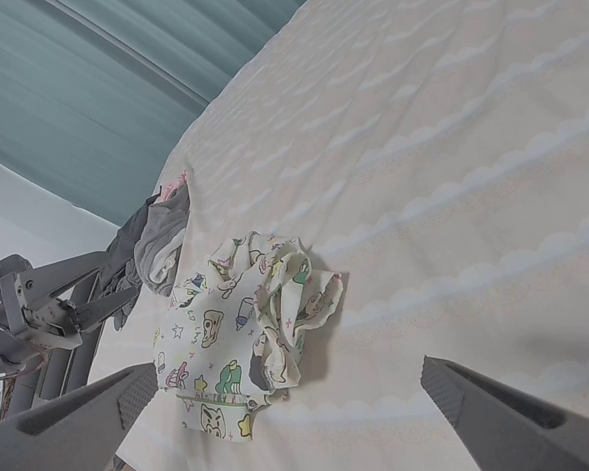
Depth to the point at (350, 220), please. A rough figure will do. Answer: The point at (350, 220) sits about 28 centimetres away.
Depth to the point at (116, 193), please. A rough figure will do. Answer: The point at (116, 193) sits about 213 centimetres away.
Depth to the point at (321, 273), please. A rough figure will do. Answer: The point at (321, 273) sits about 26 centimetres away.
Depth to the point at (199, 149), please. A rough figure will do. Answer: The point at (199, 149) sits about 99 centimetres away.
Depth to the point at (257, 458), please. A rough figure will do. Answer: The point at (257, 458) sits about 23 centimetres away.
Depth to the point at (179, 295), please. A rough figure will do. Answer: The point at (179, 295) sits about 42 centimetres away.
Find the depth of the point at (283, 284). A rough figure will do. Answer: Looks like 25 centimetres.
